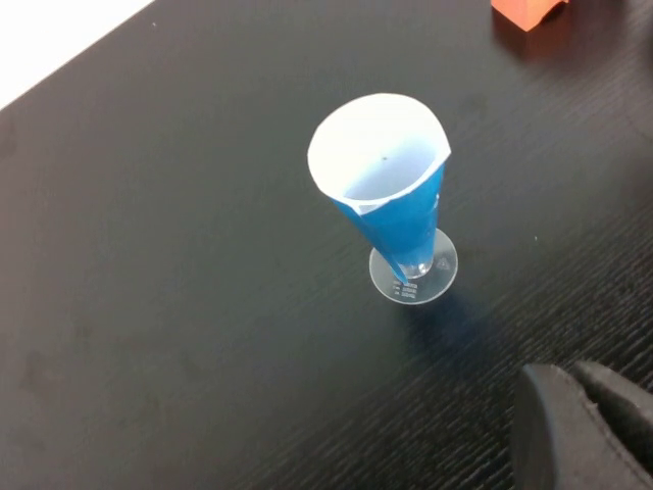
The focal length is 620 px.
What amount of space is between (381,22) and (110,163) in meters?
0.23

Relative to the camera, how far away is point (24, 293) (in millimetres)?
441

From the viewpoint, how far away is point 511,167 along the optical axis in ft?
1.27

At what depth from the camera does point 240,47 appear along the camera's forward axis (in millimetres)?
496

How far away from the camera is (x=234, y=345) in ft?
1.25

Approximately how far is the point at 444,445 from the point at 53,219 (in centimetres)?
32.5

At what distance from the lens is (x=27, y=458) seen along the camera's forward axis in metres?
0.38

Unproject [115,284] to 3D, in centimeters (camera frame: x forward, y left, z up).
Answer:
(42.4, 14.5, -2.3)

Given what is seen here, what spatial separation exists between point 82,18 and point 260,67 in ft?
0.59

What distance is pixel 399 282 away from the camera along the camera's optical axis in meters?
0.37

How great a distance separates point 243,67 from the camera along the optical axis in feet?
1.59

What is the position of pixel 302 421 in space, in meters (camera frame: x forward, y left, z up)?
(0.349, 0.015, -0.096)

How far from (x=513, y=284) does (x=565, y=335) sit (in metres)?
0.04

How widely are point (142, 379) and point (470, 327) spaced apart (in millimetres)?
202

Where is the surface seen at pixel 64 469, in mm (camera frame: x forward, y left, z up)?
(374, 158, -130)

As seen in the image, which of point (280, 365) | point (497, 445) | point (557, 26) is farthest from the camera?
point (557, 26)

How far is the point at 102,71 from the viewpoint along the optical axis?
0.53m

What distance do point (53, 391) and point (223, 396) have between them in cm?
11.8

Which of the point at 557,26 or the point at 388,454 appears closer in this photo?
the point at 388,454

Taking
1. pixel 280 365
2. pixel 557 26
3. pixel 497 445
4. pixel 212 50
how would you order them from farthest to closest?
pixel 212 50 → pixel 557 26 → pixel 280 365 → pixel 497 445

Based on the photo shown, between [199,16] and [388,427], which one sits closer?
[388,427]

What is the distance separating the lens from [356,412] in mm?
343
